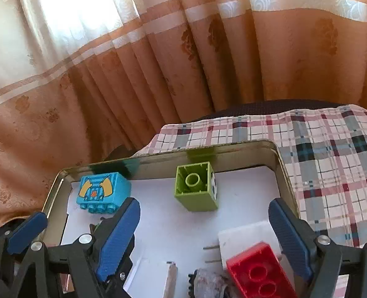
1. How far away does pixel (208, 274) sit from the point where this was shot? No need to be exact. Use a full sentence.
From the lens, pixel (208, 274) is about 5 inches away.
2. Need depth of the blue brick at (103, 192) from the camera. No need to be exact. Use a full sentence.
The range from the camera to the blue brick at (103, 192) is 8 inches.
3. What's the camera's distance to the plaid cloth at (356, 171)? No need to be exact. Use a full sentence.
The plaid cloth at (356, 171) lies at roughly 6 inches from the camera.
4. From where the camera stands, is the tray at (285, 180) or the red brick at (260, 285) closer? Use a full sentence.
Weighing the tray at (285, 180) against the red brick at (260, 285) for camera distance, the nearer is the red brick.
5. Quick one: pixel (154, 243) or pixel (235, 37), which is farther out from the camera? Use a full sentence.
Comparing how far pixel (235, 37) and pixel (154, 243) are from the camera, the farther is pixel (235, 37).
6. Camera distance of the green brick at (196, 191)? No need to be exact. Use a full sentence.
The distance from the camera to the green brick at (196, 191) is 6 inches.
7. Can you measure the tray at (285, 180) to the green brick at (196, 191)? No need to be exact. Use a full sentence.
Measured in 3D, the distance from the tray at (285, 180) to the green brick at (196, 191) is 3 inches.
